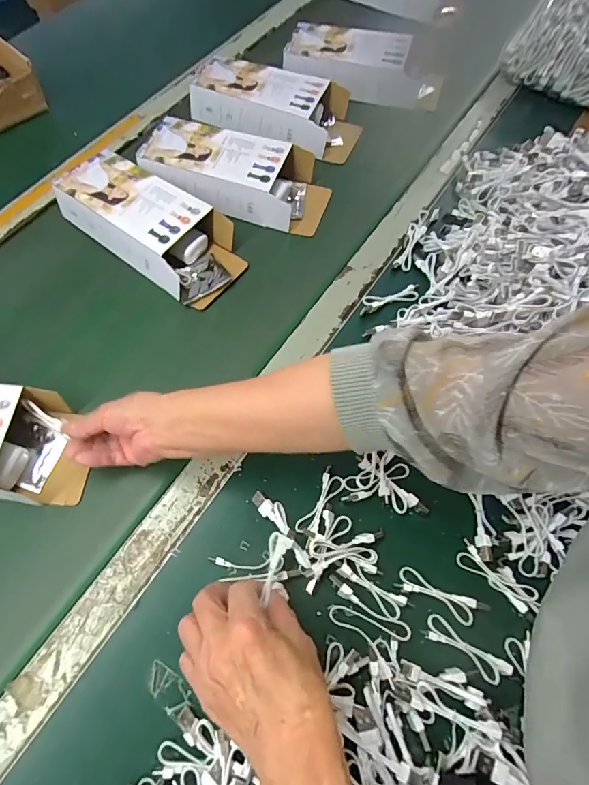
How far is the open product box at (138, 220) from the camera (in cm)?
53.6
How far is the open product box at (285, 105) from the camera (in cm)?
64.0
